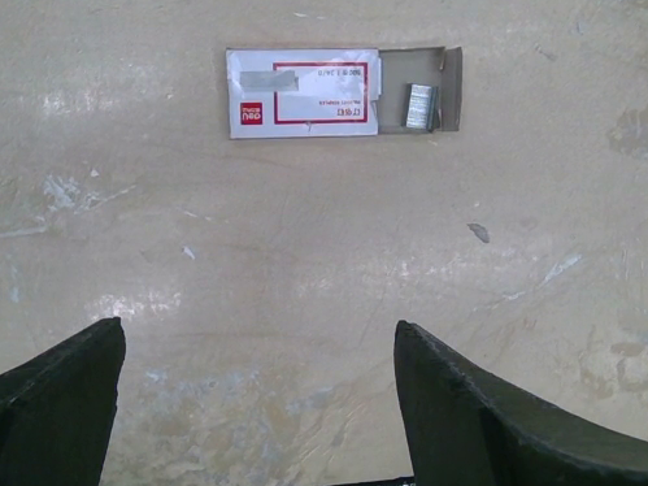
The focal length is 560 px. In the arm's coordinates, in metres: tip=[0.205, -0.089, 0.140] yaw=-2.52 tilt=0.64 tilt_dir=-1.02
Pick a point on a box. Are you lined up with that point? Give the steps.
Box: at (309, 92)
Spot straight below the gripper: (256, 234)
Offset right in the image ≈ 0.024 m
Offset up in the image ≈ 0.068 m
Image right, in the arm's axes = (cos(yaw), sin(yaw)) = (cos(-2.52), sin(-2.52)) = (-0.813, -0.582)
Image up, in the arm's axes = (-sin(yaw), cos(yaw)) = (0.582, -0.813)
Move = offset right × image right + offset up × image up = 0.024 × (-0.813, -0.582) + 0.068 × (0.582, -0.813) = (0.020, -0.069) m
New position = tip + move = (0.205, -0.089) + (0.020, -0.069) = (0.225, -0.158) m
Distance to move = √(0.020² + (-0.069)²) = 0.072 m
Lined up (within 0.02 m)? 0.072 ≥ 0.02, so no
